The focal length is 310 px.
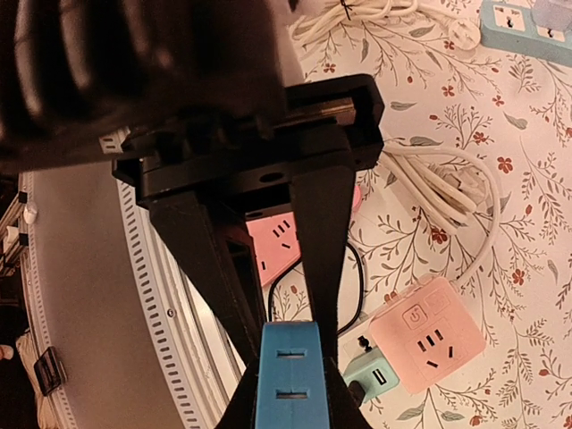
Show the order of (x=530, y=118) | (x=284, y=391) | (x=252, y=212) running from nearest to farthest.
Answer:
(x=284, y=391)
(x=252, y=212)
(x=530, y=118)

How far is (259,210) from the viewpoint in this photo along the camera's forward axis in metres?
0.141

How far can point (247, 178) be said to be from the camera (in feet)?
0.323

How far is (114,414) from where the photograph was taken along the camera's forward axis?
36.2cm

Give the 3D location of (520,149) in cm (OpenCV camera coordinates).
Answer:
(22.4, -6.1, 23.1)

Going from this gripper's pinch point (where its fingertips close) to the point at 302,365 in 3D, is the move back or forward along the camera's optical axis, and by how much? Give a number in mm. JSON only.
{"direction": "back", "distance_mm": 23}

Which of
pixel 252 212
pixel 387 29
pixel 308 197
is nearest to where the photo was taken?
pixel 308 197

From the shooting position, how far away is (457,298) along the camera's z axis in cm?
16.1

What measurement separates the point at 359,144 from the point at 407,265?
0.185 m

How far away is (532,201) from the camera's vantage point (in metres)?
0.221

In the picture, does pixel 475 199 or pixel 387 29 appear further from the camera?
pixel 387 29

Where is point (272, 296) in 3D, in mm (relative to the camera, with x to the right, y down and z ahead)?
(-15, 84, 299)

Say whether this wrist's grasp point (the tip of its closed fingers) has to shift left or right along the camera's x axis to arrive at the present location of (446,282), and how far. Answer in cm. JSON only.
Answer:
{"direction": "right", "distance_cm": 9.6}

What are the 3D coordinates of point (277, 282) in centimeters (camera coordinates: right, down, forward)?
(-1.0, 7.0, 29.9)

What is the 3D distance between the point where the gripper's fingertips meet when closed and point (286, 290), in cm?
20.4

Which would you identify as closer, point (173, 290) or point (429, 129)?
point (429, 129)

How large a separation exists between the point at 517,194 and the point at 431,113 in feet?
0.379

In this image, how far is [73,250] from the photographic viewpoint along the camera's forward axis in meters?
0.441

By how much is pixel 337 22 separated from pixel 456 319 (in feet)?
1.072

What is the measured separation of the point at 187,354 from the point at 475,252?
1.082 feet

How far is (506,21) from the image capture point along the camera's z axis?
0.717 ft

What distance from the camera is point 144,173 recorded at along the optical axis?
9.8 centimetres

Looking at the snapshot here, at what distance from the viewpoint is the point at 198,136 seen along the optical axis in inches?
3.82

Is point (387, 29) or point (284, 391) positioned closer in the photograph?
point (284, 391)

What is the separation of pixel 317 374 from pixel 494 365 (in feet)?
0.831

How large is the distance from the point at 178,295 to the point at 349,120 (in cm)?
31.3

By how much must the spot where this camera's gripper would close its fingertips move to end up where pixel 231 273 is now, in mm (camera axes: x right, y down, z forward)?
(-20, -32, 8)
